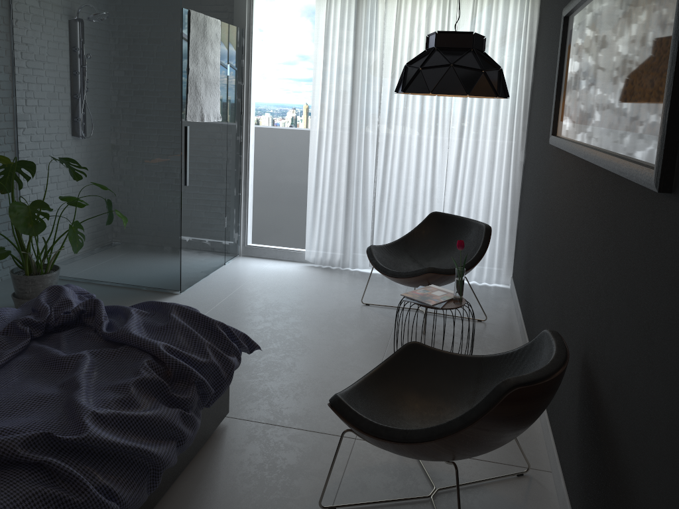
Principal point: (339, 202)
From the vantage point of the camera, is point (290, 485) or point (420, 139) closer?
point (290, 485)

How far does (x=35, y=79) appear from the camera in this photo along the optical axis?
4.45 m

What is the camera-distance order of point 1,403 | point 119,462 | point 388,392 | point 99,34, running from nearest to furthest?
point 119,462 → point 1,403 → point 388,392 → point 99,34

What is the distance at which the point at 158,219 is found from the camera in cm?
441

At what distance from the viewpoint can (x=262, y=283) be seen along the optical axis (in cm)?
482

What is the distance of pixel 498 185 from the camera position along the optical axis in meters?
4.92

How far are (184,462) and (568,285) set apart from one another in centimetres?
176

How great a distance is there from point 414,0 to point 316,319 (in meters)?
2.70

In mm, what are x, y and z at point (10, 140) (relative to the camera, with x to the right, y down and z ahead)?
(-2537, -480, 4522)

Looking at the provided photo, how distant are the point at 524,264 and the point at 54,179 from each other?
11.9ft

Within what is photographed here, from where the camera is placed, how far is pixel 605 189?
2038 millimetres

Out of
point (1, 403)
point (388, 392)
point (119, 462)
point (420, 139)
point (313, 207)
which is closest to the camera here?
point (119, 462)

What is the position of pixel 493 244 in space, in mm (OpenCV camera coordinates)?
(1318, 359, 5008)

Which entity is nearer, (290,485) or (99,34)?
(290,485)

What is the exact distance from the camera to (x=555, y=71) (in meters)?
3.48

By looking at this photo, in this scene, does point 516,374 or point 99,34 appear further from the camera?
point 99,34

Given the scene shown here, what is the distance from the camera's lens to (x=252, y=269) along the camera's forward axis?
5194 millimetres

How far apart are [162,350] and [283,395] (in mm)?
1109

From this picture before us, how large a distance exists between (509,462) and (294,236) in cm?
331

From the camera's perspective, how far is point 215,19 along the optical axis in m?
4.63

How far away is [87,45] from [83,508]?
11.8ft

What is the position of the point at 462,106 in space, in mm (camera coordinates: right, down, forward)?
(1023, -798, 4873)

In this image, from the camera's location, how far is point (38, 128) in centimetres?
451
